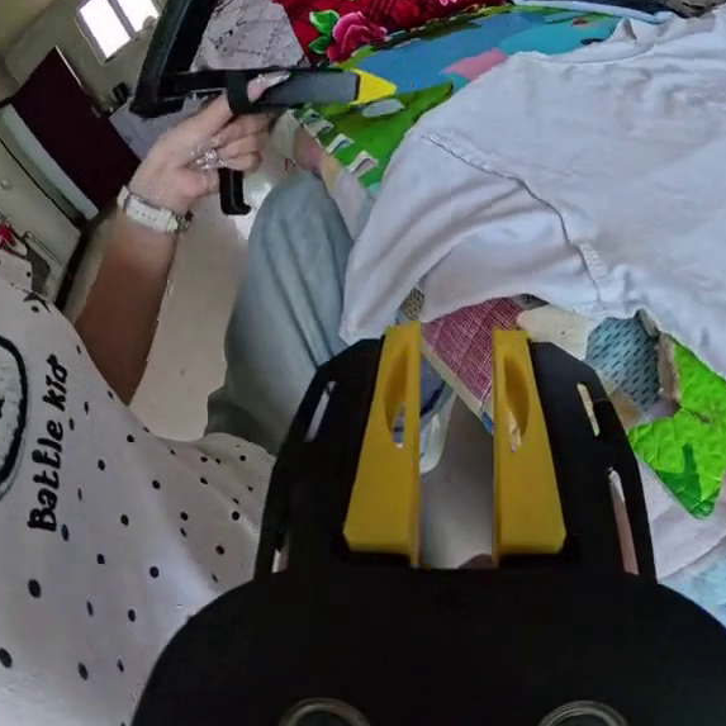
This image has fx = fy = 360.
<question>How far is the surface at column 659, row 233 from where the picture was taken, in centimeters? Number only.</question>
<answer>13.9</answer>
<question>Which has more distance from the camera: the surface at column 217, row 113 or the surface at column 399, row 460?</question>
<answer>surface at column 217, row 113</answer>
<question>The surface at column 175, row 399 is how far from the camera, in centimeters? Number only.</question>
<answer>134.3</answer>
